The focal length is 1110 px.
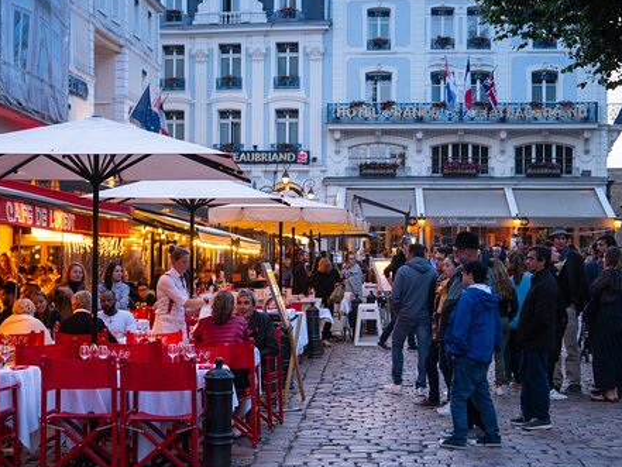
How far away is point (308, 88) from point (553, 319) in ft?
122

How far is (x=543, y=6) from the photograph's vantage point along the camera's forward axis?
15.4 m

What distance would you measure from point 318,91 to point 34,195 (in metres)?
34.0

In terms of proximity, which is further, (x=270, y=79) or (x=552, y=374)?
(x=270, y=79)

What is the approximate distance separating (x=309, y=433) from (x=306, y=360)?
691 cm

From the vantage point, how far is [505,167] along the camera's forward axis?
46.9 meters

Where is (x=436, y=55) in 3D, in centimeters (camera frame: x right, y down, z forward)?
(532, -754, 4703)

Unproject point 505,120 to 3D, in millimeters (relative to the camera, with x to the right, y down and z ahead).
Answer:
(8109, -4710, 46409)

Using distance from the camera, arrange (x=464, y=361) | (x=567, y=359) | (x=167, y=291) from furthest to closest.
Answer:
(x=567, y=359), (x=167, y=291), (x=464, y=361)

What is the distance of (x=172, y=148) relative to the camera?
912cm

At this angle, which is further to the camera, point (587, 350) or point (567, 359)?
point (587, 350)

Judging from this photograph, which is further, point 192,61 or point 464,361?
point 192,61

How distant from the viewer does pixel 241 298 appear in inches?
427

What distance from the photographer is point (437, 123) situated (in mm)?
46317

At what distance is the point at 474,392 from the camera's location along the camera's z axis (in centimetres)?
993

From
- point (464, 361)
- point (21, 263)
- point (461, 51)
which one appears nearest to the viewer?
point (464, 361)

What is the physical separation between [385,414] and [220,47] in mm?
37499

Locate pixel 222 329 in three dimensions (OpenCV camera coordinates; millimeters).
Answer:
(-808, 872, 10043)

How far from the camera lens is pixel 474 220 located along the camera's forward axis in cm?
4465

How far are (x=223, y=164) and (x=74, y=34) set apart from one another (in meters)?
21.2

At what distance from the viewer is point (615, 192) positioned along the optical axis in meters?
64.2

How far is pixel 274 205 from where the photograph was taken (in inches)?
661

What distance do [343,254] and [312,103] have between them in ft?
29.2
